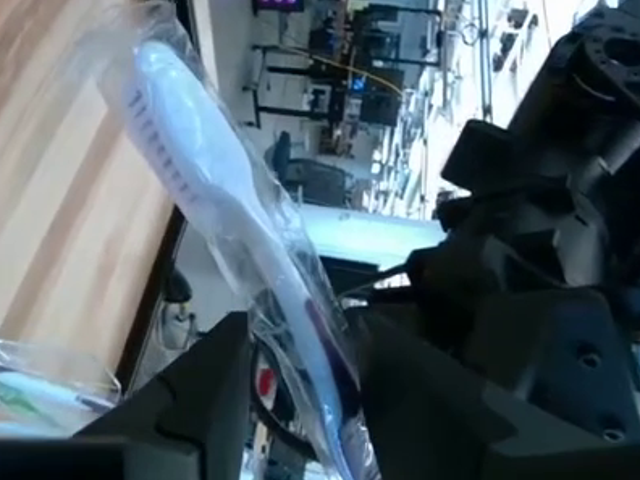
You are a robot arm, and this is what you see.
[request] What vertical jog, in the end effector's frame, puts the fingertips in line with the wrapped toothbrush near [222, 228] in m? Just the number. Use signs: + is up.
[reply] 0.02
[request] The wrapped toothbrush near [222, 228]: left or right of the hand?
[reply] left
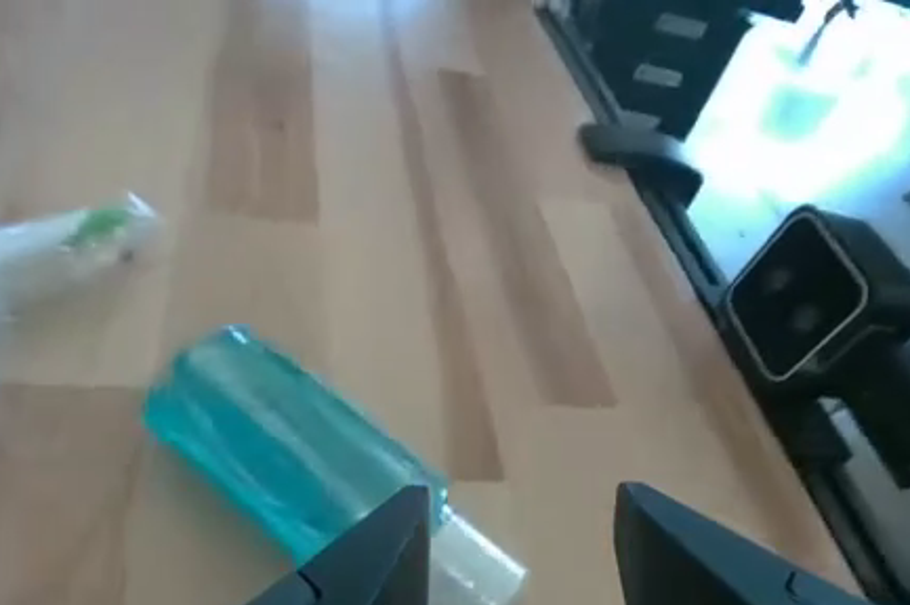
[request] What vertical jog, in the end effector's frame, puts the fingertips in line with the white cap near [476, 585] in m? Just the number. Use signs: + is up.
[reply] -0.03
